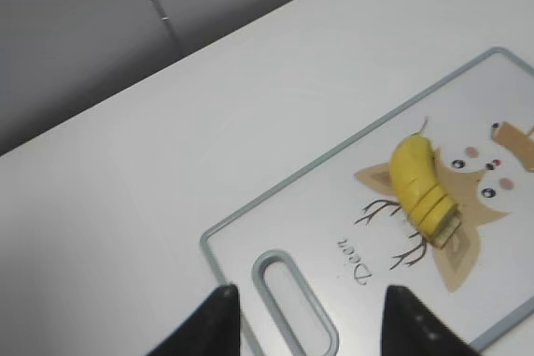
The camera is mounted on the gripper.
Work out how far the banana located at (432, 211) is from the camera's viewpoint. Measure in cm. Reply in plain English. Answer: From the lens, the banana located at (432, 211) is about 36.9 cm away.
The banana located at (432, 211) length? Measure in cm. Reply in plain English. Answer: In the real world, the longest dimension of the banana located at (432, 211) is about 9.6 cm.
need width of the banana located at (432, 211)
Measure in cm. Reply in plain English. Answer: To grasp the banana located at (432, 211), the gripper must open about 3.6 cm.
